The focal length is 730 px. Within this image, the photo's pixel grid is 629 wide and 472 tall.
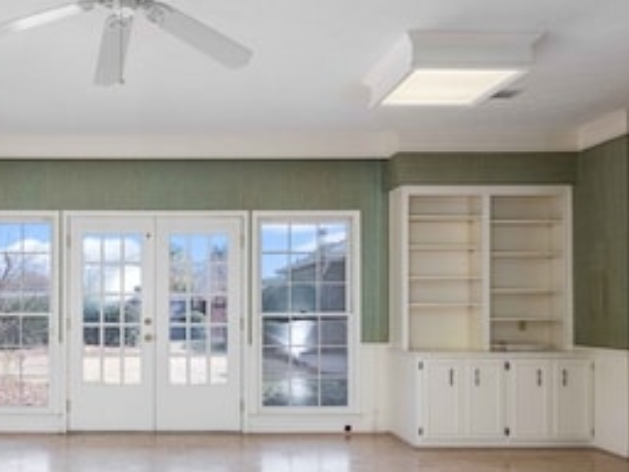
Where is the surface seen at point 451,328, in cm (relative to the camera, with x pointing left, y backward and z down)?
(-129, -760, 95)

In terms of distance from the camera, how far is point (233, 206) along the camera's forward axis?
725cm

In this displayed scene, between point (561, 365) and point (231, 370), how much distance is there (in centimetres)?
301

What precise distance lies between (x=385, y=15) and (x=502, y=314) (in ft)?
13.2

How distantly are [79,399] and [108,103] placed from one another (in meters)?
2.92

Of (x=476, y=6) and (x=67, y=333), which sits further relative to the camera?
(x=67, y=333)

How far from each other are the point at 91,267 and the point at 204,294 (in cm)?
115

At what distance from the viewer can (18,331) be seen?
22.0 feet

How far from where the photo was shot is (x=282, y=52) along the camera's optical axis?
481 centimetres

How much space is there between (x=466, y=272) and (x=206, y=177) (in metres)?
2.72

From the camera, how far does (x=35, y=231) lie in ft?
22.5

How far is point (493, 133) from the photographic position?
7286 mm

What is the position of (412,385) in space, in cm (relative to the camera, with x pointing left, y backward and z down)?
(-85, -690, 139)

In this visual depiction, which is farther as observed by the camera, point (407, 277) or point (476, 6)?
point (407, 277)

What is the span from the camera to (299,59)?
16.4 feet

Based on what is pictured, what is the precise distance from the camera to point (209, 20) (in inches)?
163

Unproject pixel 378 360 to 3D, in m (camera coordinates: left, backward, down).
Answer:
(-0.58, -7.40, 1.26)

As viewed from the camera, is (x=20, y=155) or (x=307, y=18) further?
(x=20, y=155)

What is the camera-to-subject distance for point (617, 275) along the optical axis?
22.3ft

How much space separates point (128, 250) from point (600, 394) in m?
4.51

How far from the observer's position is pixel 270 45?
15.3 feet
